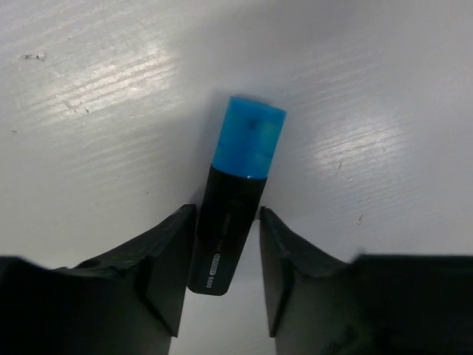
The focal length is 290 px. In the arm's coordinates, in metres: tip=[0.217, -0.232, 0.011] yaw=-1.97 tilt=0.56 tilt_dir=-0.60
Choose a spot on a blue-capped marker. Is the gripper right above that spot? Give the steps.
Blue-capped marker: at (252, 127)
Spot straight below the gripper: (224, 212)
Gap right in the picture ≈ 0.010 m
Gap up in the picture ≈ 0.046 m
Picture right, in the arm's axes = (cos(yaw), sin(yaw)) = (cos(-1.97), sin(-1.97)) = (-0.389, -0.921)
Picture up, in the arm's axes = (-sin(yaw), cos(yaw)) = (0.921, -0.389)
Move = gap right · picture right + gap up · picture up = 0.010 · (-0.389, -0.921) + 0.046 · (0.921, -0.389) = (0.038, -0.027) m
New position = tip + move = (0.217, -0.232) + (0.038, -0.027) = (0.255, -0.259) m
Length of the move = √(0.038² + (-0.027)²) = 0.047 m
Lined up (within 0.02 m)? 0.047 ≥ 0.02, so no
